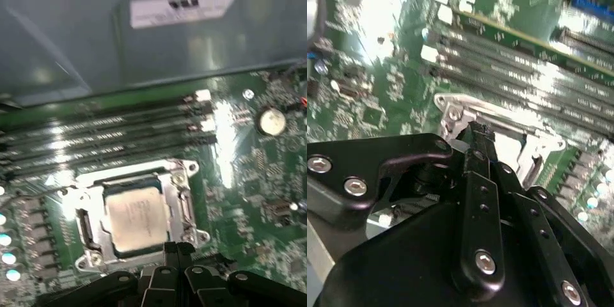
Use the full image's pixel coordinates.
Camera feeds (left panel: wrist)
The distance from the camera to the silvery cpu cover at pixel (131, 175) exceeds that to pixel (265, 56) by 2.8 cm.
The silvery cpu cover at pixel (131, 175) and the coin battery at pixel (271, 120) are 11.2 cm apart.
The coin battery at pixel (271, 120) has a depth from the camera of 18.8 cm.
